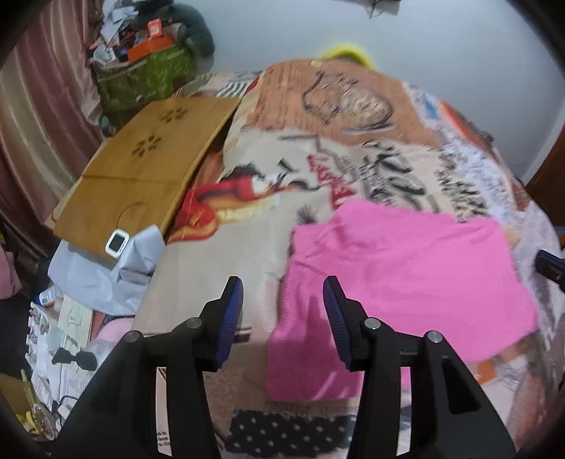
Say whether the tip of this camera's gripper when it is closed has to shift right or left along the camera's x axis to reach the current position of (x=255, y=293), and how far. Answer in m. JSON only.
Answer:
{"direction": "left", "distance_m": 0.024}

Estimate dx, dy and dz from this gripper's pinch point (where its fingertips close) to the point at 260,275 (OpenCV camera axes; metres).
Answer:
(-0.020, 0.006, 0.051)

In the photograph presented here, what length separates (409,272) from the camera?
5.96 inches

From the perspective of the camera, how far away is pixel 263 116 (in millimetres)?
380

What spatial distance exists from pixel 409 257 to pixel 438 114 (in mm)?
582

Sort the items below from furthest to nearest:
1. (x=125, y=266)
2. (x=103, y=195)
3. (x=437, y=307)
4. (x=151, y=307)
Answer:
1. (x=103, y=195)
2. (x=125, y=266)
3. (x=151, y=307)
4. (x=437, y=307)

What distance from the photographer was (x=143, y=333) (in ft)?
0.50

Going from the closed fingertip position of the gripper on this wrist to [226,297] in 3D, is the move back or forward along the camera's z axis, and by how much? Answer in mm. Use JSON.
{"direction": "back", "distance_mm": 34}

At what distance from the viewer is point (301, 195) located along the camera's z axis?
23.2cm

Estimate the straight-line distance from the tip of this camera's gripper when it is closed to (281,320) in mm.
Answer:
37

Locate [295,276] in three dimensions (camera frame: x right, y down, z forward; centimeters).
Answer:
(0.8, 3.3, 14.9)

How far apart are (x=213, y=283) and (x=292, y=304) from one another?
74 millimetres

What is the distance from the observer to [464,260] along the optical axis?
0.15m

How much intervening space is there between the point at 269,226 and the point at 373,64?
1378 mm

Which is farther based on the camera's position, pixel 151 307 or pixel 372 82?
pixel 372 82

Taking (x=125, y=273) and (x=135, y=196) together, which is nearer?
(x=125, y=273)

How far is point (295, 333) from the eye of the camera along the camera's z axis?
5.51 inches

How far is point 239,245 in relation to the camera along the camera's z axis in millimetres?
194

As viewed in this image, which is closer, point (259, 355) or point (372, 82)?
point (259, 355)

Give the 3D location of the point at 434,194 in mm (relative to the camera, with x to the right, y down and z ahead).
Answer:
(209, -48, 246)

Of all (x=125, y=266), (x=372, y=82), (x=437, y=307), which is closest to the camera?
(x=437, y=307)

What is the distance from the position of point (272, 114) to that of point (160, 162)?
0.791 ft

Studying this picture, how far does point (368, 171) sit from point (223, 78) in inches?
28.40

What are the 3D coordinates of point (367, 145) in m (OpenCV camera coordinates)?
(0.156, -0.153, 0.362)

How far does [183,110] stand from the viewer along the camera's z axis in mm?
484

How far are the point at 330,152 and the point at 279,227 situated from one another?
23.7 centimetres

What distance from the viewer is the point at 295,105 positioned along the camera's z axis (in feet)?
1.36
